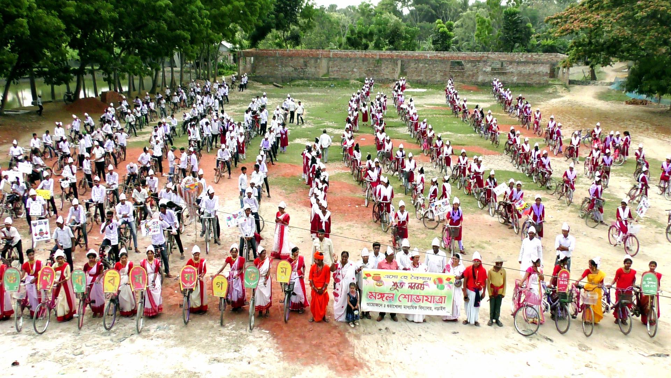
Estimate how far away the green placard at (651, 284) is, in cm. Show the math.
Opposite edges: (648, 271), (648, 295)
Physical size ≈ 39.6 cm
Apparent size = 295 - 271 = 24 px
Focal length ≈ 560 px
Depth = focal length * physical size / apparent size = 560 * 39.6 / 24 = 924.0 cm
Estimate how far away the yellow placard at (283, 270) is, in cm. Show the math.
Opposite edges: (284, 259), (283, 282)
Physical size ≈ 38.6 cm
Apparent size = sqrt((284 - 283)^2 + (282 - 259)^2) = 23 px
Depth = focal length * physical size / apparent size = 560 * 38.6 / 23 = 939.8 cm
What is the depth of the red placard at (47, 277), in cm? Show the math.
Opposite edges: (46, 265), (46, 290)
Physical size ≈ 39.6 cm
Apparent size = 290 - 265 = 25 px
Depth = focal length * physical size / apparent size = 560 * 39.6 / 25 = 887.0 cm
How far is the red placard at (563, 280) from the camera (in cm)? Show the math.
Opposite edges: (563, 269), (562, 292)
Physical size ≈ 38.9 cm
Apparent size = sqrt((563 - 562)^2 + (292 - 269)^2) = 23 px
Depth = focal length * physical size / apparent size = 560 * 38.9 / 23 = 947.1 cm
